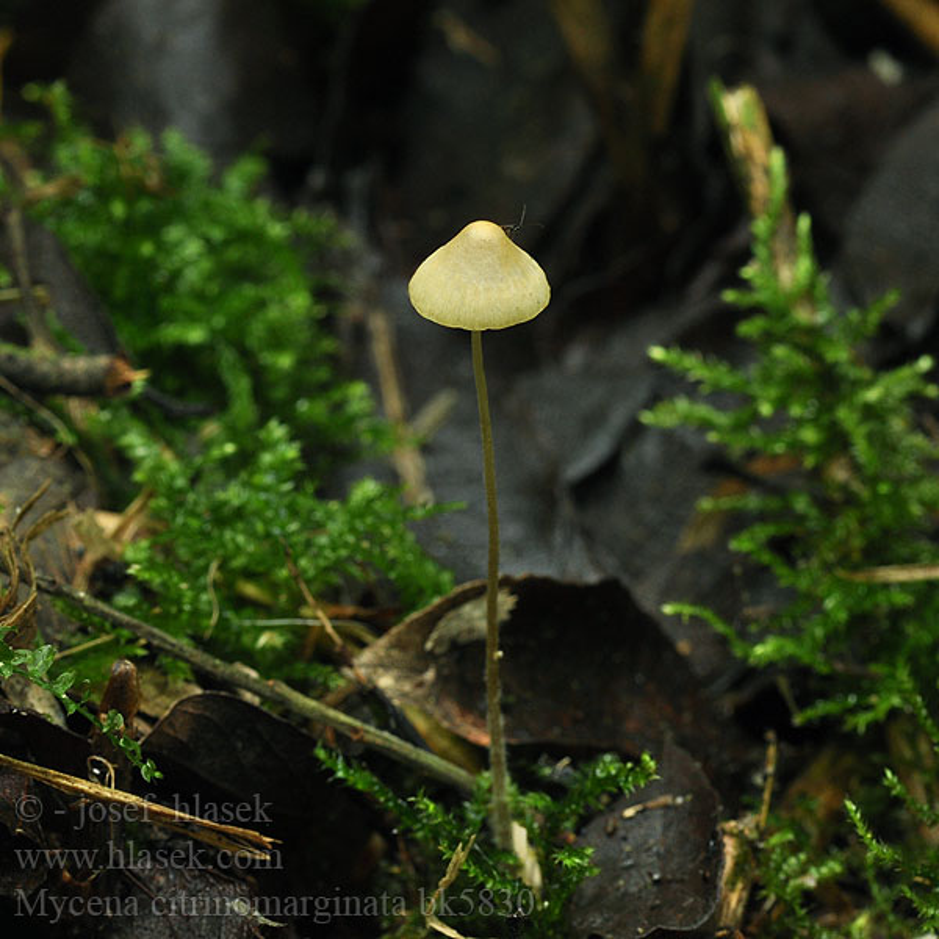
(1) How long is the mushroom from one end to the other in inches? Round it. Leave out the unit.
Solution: 2
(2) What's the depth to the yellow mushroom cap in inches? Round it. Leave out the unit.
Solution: 5
